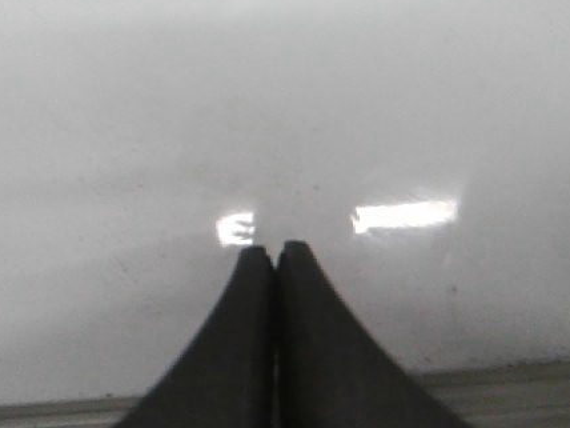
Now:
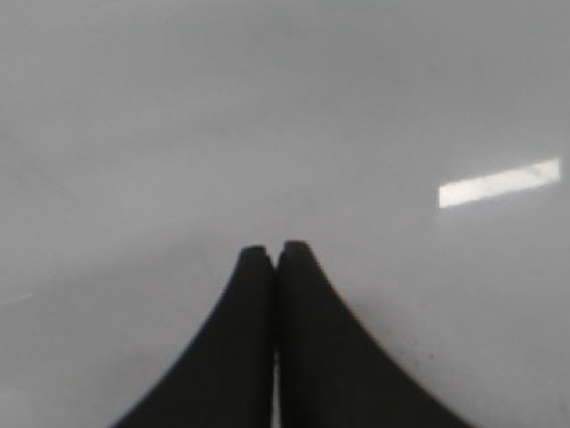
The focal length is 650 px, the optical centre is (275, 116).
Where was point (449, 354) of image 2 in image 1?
[335, 201]
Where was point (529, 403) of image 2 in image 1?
[411, 261]
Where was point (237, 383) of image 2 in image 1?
on the gripper
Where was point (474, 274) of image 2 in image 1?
[376, 117]
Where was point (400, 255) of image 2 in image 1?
[300, 87]
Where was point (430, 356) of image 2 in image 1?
[314, 202]
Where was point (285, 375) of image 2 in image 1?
on the gripper
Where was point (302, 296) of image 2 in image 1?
on the gripper
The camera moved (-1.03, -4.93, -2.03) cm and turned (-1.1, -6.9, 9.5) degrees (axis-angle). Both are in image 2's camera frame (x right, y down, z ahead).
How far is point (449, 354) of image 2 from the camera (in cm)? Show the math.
Same point in image 1: (335, 201)
Lens distortion: small
Corrected for the turn = (335, 201) rotated by (1.1, 6.9, -9.5) degrees = (427, 172)
Parallax in y = 172 − 354 = -182 px
Pixels from centre = 172 − 116 = 56 px
Depth = (focal length × move down − pixels from centre × move ahead) ÷ parallax = (650 × (-4.93) − 56 × (-2.03)) ÷ (-182) = (-3204.5 − (-113.68)) ÷ (-182) = -3090.82 ÷ (-182) = 17.0 cm
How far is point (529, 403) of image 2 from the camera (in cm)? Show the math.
Same point in image 1: (411, 261)
Lens distortion: small
Corrected for the turn = (411, 261) rotated by (1.1, 6.9, -9.5) degrees = (516, 221)
Parallax in y = 221 − 403 = -182 px
Pixels from centre = 221 − 116 = 105 px
Depth = (focal length × move down − pixels from centre × move ahead) ÷ parallax = (650 × (-4.93) − 105 × (-2.03)) ÷ (-182) = (-3204.5 − (-213.15)) ÷ (-182) = -2991.35 ÷ (-182) = 16.4 cm
